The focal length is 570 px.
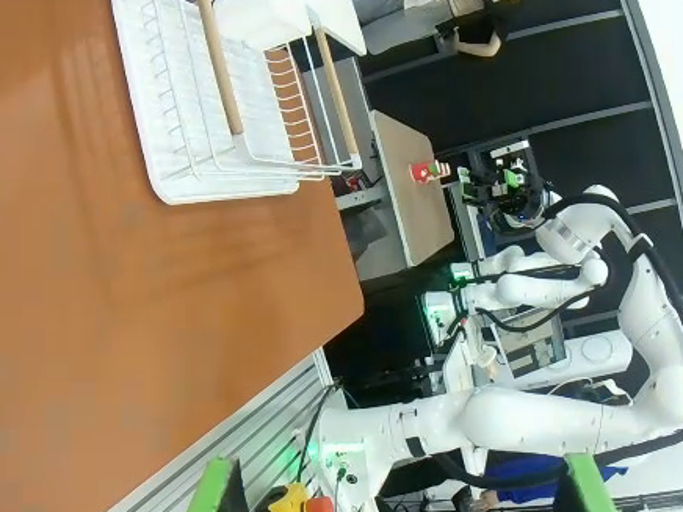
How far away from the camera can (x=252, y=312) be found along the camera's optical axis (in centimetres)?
79.1

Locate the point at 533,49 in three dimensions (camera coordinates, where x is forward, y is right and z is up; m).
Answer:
(4.383, 1.565, 1.770)

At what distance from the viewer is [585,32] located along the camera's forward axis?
419.0cm

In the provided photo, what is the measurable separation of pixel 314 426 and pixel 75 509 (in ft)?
2.09

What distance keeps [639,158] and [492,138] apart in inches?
50.04

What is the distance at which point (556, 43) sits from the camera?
4.30m

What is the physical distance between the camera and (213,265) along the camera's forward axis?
0.73 metres

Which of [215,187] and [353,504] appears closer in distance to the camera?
[215,187]

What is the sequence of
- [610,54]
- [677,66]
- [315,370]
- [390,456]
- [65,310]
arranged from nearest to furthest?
[65,310], [390,456], [315,370], [677,66], [610,54]

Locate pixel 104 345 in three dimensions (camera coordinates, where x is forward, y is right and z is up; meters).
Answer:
(0.507, -0.228, -0.080)

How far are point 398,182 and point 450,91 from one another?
292.1 centimetres

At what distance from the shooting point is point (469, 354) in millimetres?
2373

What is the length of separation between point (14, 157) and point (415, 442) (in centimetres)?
80.7

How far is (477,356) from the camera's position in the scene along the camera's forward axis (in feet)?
8.07

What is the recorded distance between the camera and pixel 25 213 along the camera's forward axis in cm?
45.3

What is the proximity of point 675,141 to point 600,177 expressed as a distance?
72.7 cm

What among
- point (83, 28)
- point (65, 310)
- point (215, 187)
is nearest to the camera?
point (65, 310)

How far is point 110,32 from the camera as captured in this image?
623 mm

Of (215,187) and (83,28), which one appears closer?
(83,28)

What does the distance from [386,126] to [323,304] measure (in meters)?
1.30

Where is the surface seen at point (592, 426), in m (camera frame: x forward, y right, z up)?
(0.852, 0.418, -0.281)

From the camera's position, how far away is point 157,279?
0.61 meters

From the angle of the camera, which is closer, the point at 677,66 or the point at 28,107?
the point at 28,107
